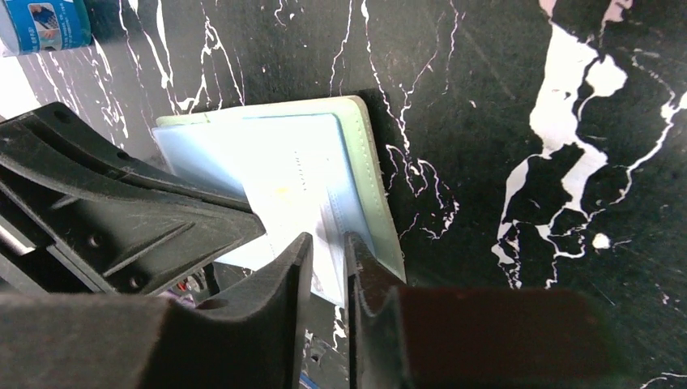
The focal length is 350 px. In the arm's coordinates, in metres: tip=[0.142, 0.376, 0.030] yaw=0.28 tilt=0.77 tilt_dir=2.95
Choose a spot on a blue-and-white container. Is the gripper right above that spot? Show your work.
Blue-and-white container: at (44, 24)
Spot straight below the gripper: (334, 233)
Offset right in the picture ≈ -0.227 m
Offset up in the picture ≈ 0.072 m
Picture right, in the arm's axes = (cos(yaw), sin(yaw)) = (cos(0.28), sin(0.28)) = (0.961, 0.276)
Picture up, in the arm's axes = (-sin(yaw), cos(yaw)) = (-0.276, 0.961)
Move = offset right × picture right + offset up × picture up = -0.227 × (0.961, 0.276) + 0.072 × (-0.276, 0.961) = (-0.238, 0.007) m
Goal = tip + move = (0.142, 0.376) + (-0.238, 0.007) = (-0.096, 0.383) m
Length of the move = √((-0.238)² + 0.007²) = 0.238 m
Lined up (within 0.02 m)? 0.238 ≥ 0.02, so no
